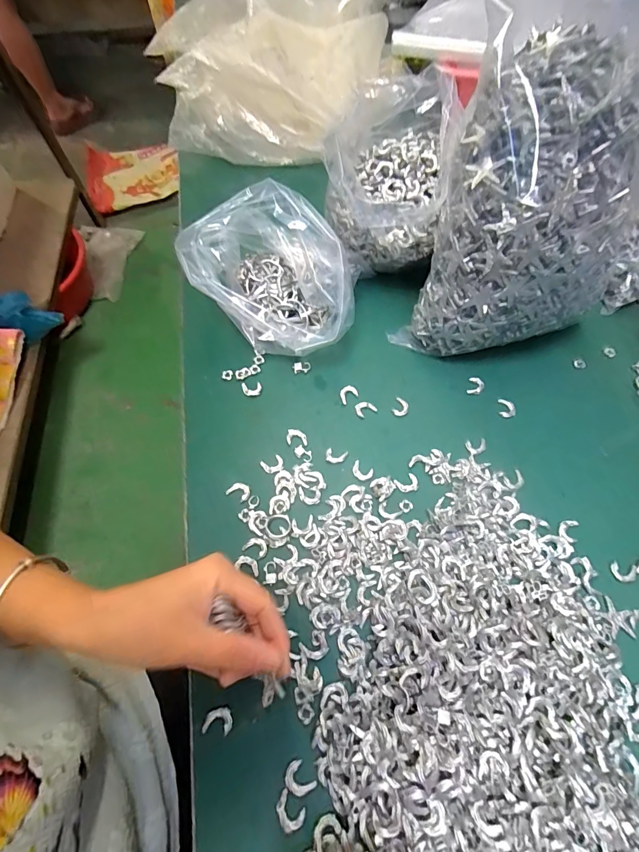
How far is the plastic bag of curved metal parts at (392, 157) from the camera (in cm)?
39.2
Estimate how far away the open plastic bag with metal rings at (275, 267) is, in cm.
37.5
